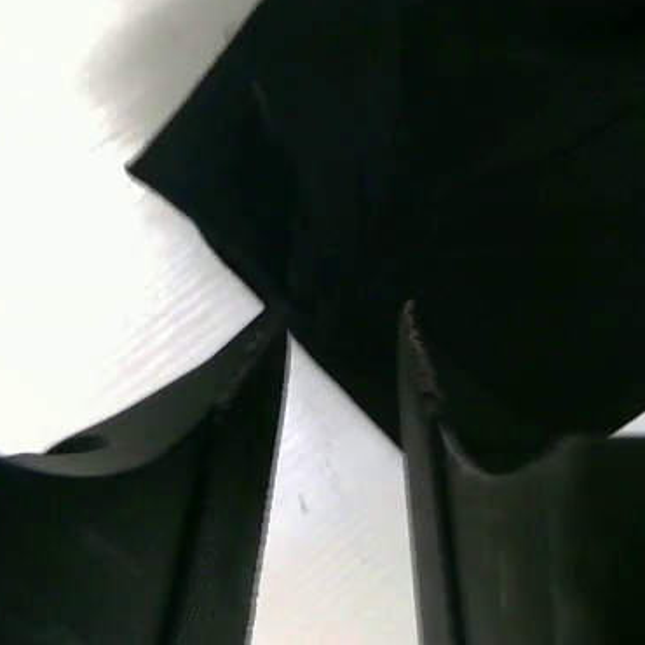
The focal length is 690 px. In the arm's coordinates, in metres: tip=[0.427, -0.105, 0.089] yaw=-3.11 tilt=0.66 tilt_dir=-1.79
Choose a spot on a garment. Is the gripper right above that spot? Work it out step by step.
Garment: pixel (586, 103)
Going straight down, the gripper lands at: (307, 235)
Offset right in the picture ≈ 0.090 m
Offset up in the picture ≈ 0.040 m
Picture right, in the arm's axes = (cos(yaw), sin(yaw)) = (cos(-3.11), sin(-3.11)) = (-1.000, -0.032)
Picture up, in the arm's axes = (-sin(yaw), cos(yaw)) = (0.032, -1.000)
Move = offset right * picture right + offset up * picture up = 0.090 * (-1.000, -0.032) + 0.040 * (0.032, -1.000) = (-0.089, -0.043) m
Goal = tip + move = (0.427, -0.105) + (-0.089, -0.043) = (0.338, -0.148) m
Distance to move = sqrt((-0.089)^2 + (-0.043)^2) = 0.099 m
Lined up (within 0.02 m)? 0.099 >= 0.02, so no
